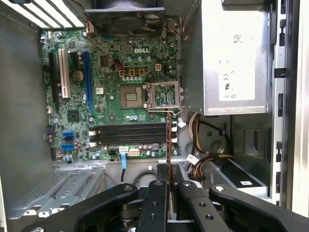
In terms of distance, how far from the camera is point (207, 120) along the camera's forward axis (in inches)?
14.80

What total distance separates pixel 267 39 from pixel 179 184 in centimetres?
19.9

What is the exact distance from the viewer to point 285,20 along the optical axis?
0.205 m

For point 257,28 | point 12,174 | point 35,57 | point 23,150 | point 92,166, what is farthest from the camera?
point 92,166

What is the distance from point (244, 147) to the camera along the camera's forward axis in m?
0.233

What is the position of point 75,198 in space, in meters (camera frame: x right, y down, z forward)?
(-0.109, 0.111, 0.260)

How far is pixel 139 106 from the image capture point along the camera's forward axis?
35.7 centimetres

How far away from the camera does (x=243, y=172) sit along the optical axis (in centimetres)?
27.9

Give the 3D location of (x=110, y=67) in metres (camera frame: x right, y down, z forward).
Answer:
(-0.083, -0.092, 0.349)

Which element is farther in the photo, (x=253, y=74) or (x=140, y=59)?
(x=140, y=59)

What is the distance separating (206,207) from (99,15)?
222 mm

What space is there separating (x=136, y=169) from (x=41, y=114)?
8.10 inches

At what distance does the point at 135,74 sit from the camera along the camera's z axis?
35.1 centimetres

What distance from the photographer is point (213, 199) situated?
0.102m

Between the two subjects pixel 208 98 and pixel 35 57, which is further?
pixel 35 57

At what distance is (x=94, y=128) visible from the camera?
1.133 feet

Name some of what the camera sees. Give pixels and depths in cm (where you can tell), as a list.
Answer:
- motherboard (121, 97): 35.4 cm
- ram (168, 140)

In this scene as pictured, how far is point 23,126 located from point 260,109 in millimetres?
335
